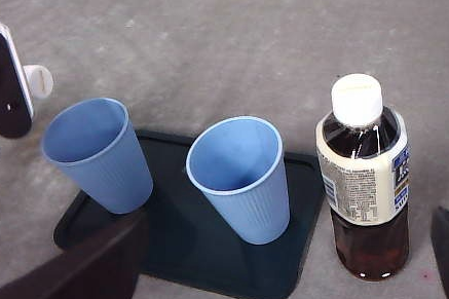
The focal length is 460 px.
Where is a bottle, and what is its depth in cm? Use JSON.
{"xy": [364, 154], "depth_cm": 28.9}
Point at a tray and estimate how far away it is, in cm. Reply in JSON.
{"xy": [196, 252], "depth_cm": 45.0}
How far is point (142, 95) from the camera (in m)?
0.622
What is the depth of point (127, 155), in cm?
45.0
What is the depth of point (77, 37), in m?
0.739
